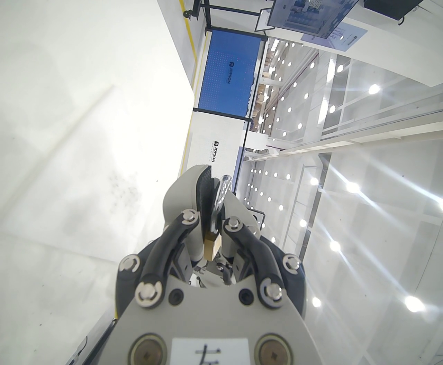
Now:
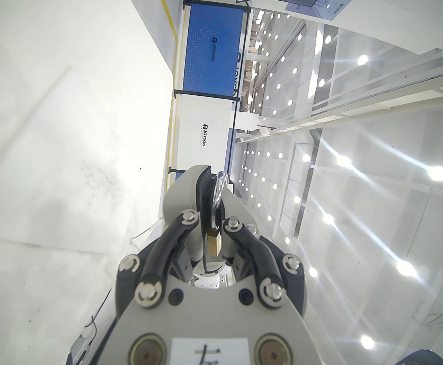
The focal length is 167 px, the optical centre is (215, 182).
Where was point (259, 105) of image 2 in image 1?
[269, 126]
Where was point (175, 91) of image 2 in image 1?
[193, 109]
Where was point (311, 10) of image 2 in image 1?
[326, 41]
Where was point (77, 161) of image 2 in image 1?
[107, 172]
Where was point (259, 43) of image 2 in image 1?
[273, 68]
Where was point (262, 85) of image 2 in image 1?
[273, 108]
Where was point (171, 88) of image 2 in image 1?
[191, 107]
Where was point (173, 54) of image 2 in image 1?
[192, 75]
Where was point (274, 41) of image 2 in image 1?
[287, 68]
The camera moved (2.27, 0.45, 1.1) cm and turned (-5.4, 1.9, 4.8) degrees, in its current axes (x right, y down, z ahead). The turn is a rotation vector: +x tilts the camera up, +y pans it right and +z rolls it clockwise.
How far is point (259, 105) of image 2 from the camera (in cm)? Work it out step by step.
Same point in image 1: (269, 126)
Lens distortion: small
Corrected for the turn = (269, 126) rotated by (5.4, -1.9, -4.8) degrees = (259, 104)
Shift in y = 104 - 105 = -1 px, too small to triangulate
Depth by eye ~ 910.8 cm
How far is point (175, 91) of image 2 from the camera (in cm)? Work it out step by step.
Same point in image 1: (193, 109)
Lens distortion: small
Corrected for the turn = (193, 109) rotated by (5.4, -1.9, -4.8) degrees = (179, 91)
Shift in x = 179 - 175 = 4 px, too small to triangulate
Depth by eye ~ 285.1 cm
